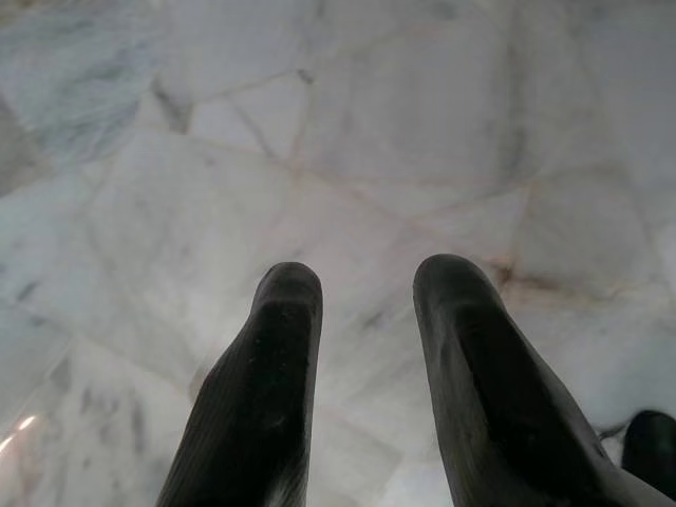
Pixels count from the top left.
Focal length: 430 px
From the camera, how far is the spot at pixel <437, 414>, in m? 0.078 m
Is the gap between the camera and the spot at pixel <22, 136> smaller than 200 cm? yep
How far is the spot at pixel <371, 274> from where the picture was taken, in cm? 67.9 cm
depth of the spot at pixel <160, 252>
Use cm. 73.7 cm
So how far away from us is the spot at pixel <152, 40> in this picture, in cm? 81.8 cm
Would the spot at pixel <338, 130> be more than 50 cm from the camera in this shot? yep
